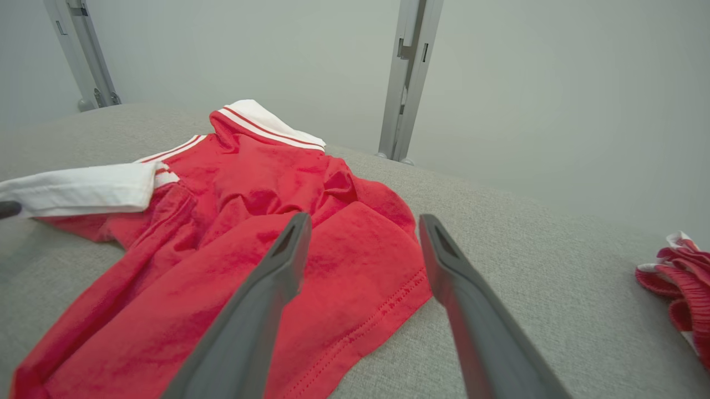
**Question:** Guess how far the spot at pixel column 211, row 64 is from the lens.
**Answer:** about 75.7 centimeters

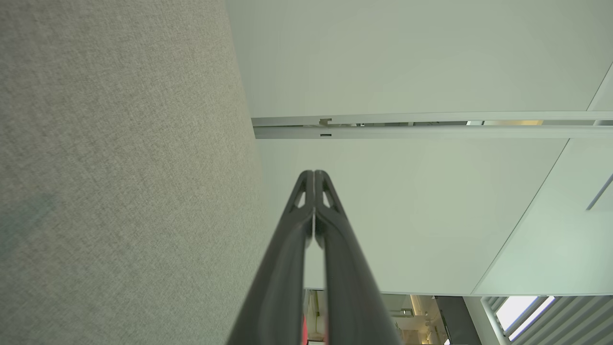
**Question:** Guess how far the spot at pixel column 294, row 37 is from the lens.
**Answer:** about 58.6 centimeters

